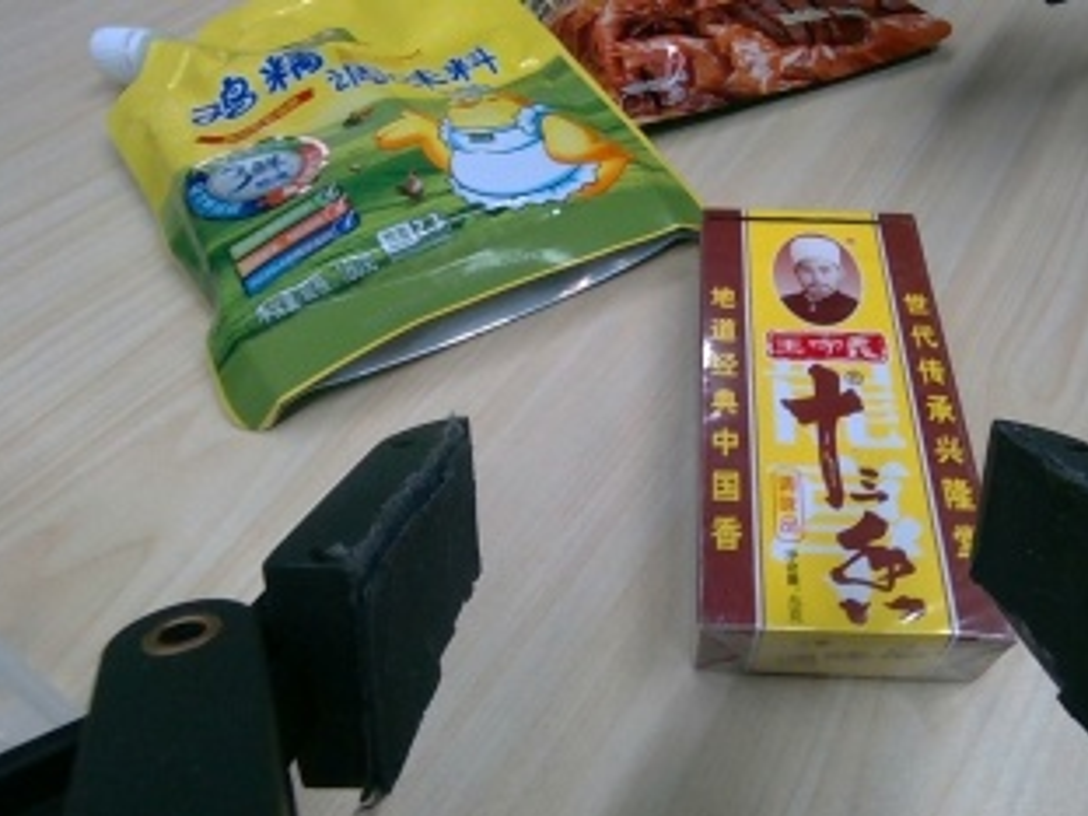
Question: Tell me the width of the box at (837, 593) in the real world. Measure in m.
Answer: Roughly 0.056 m.

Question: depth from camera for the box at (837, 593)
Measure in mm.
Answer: Roughly 139 mm.

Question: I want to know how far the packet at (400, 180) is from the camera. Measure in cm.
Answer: Roughly 21.2 cm.

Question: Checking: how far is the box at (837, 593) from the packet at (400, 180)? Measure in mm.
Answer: Roughly 162 mm.

